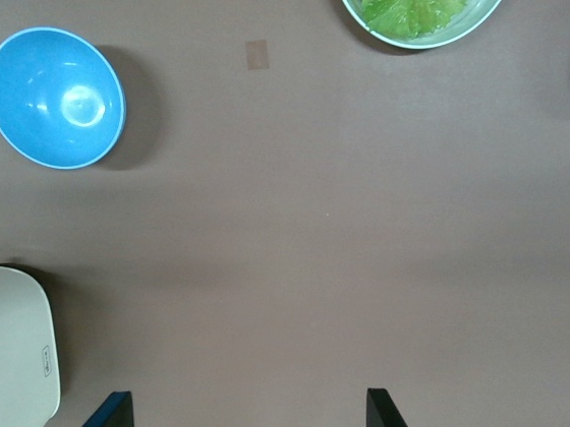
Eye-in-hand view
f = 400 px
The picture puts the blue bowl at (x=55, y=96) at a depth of 43.9 centimeters.
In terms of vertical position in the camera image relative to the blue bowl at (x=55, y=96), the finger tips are further down.
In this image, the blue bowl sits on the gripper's left.
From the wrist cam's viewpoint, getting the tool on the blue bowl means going up.
